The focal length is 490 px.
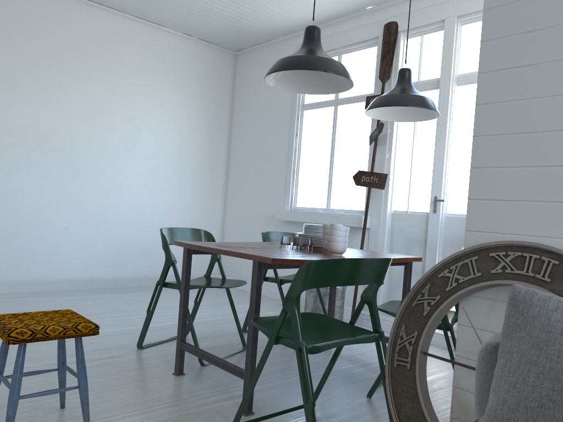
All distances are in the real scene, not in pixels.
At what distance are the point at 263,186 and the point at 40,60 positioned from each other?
127 inches

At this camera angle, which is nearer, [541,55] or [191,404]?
[541,55]

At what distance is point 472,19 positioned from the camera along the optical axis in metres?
4.86

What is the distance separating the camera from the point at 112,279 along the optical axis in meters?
6.57

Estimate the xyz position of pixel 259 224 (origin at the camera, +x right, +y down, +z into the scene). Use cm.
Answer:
(-32, 7, 710)

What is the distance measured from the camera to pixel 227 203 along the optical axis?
25.2 ft

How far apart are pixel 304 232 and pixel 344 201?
234cm

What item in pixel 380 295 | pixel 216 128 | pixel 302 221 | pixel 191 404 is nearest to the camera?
pixel 191 404

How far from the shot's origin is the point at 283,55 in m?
6.87

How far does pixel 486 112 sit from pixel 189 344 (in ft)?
7.64

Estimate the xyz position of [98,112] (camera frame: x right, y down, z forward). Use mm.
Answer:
(-2380, -1389, 6328)

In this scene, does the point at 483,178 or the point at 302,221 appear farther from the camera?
the point at 302,221

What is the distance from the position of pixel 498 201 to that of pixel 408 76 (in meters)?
2.39

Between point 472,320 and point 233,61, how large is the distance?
6423 mm

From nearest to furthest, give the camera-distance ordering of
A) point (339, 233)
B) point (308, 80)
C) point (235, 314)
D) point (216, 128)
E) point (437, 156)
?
1. point (339, 233)
2. point (308, 80)
3. point (235, 314)
4. point (437, 156)
5. point (216, 128)

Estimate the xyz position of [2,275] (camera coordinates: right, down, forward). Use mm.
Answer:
(-3260, 651, 5695)

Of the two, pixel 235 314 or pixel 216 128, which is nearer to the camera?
pixel 235 314

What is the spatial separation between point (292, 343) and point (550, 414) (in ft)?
3.97

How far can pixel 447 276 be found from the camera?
2276 millimetres

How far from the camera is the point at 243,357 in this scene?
390 cm

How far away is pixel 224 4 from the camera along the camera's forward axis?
5.96 meters

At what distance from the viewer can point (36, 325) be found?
231 centimetres

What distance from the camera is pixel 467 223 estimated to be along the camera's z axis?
229 cm
